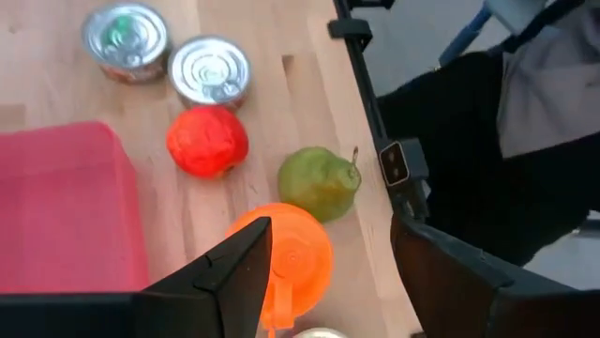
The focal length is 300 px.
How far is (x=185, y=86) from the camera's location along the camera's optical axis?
1.008ft

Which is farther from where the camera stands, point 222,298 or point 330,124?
point 330,124

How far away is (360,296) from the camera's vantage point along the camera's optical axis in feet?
1.026

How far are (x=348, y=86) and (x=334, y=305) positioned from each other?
10.12 inches

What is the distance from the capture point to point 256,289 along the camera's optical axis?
0.084 metres

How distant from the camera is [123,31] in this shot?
314 mm

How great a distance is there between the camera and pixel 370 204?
1.132ft

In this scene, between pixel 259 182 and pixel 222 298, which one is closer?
pixel 222 298

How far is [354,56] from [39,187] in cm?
37.8

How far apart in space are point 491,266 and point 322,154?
0.711ft

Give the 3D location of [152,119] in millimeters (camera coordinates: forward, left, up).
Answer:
(327, 163, 57)

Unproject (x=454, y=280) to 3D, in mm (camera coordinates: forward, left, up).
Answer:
(69, -35, -25)

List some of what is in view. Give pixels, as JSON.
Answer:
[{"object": "bottle", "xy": [292, 255]}]

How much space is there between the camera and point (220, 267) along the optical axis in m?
0.067

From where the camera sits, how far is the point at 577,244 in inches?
44.65

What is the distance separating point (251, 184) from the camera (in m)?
0.327

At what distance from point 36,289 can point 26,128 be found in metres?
0.158

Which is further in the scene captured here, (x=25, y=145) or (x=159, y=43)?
(x=159, y=43)
